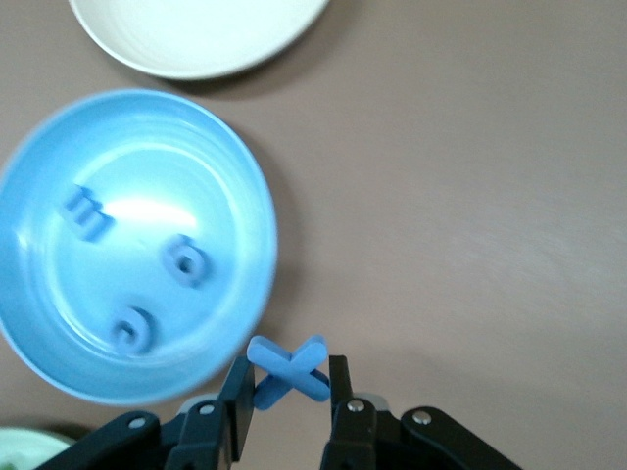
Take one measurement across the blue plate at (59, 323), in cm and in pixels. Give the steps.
Actual span ≈ 20.0 cm
Opposite edges: (139, 90), (139, 403)
Span in pixels = 403 − 90 = 313 px
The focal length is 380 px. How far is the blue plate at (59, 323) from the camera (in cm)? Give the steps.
Distance from the camera = focal length × actual span ÷ span in pixels = 380 × 20.0 ÷ 313 = 24.3 cm
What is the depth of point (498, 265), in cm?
23.3
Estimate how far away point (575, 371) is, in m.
0.224
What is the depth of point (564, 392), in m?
0.224
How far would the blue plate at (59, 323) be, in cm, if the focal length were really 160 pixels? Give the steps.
Distance from the camera = focal length × actual span ÷ span in pixels = 160 × 20.0 ÷ 313 = 10.2 cm
